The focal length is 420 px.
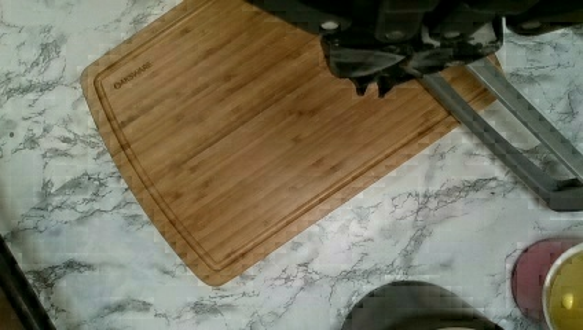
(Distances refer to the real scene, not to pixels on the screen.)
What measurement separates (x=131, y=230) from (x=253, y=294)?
0.157 metres

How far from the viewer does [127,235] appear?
484 mm

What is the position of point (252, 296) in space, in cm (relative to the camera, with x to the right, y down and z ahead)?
(-5.1, 15.2, 47.5)

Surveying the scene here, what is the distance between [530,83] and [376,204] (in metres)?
0.221

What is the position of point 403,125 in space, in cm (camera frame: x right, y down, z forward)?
(11.6, -3.8, 46.5)

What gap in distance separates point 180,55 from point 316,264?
28.5 centimetres

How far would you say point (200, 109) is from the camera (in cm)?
48.2

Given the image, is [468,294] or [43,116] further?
[43,116]

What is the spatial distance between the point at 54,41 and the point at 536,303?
59.5 centimetres

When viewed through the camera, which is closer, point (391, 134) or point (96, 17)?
point (391, 134)

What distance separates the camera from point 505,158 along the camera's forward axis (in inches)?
17.35

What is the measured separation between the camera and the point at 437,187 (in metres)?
0.476

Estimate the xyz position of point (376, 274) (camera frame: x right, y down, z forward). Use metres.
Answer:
(0.087, 0.126, 0.471)

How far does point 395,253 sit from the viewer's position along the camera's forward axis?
47.2cm

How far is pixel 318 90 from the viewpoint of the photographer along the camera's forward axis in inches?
18.71

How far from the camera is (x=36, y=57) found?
1.673 feet

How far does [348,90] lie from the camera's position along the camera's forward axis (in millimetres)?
473

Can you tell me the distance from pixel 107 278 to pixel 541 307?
1.464ft

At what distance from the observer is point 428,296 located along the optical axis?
0.421 m

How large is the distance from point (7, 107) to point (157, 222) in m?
0.232
